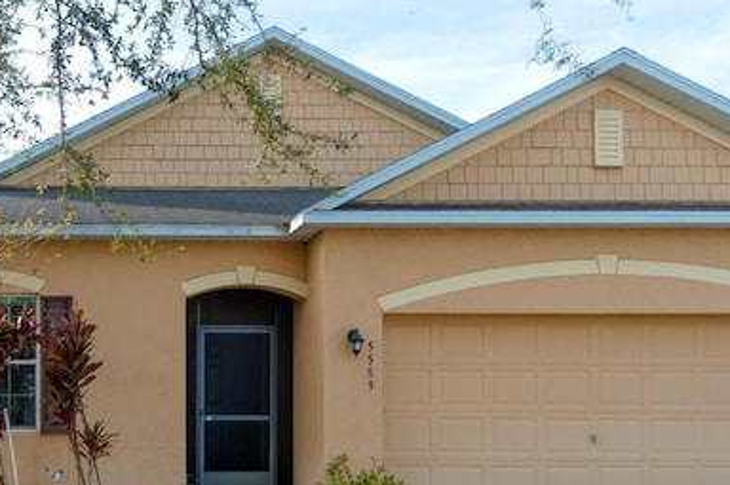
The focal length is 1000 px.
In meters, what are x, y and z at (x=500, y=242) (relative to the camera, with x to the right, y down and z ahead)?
(1.58, 0.01, 11.98)

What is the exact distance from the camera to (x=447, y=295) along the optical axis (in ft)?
38.9

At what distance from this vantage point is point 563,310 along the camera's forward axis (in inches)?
473

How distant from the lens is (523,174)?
12.1 meters

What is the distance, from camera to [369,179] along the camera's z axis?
11.5 meters

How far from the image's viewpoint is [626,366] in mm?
12318

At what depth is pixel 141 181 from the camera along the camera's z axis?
14209 millimetres

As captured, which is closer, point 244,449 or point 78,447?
point 78,447

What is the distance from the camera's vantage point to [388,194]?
38.5 feet

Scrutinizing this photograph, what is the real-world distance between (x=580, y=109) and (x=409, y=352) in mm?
3507

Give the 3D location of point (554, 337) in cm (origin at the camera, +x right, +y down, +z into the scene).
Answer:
(226, 115, 1226)

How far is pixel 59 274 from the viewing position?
1197 cm

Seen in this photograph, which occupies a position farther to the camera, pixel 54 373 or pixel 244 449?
pixel 244 449

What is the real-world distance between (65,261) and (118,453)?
2.42 meters

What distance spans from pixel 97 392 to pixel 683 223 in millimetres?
7130

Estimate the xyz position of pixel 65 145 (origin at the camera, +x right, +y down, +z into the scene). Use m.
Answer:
(-2.39, -0.78, 7.91)

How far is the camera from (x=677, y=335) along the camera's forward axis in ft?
40.7

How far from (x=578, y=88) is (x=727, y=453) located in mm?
4691

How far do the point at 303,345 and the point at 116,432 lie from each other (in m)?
2.57

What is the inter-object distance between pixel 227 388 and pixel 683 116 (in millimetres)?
6662
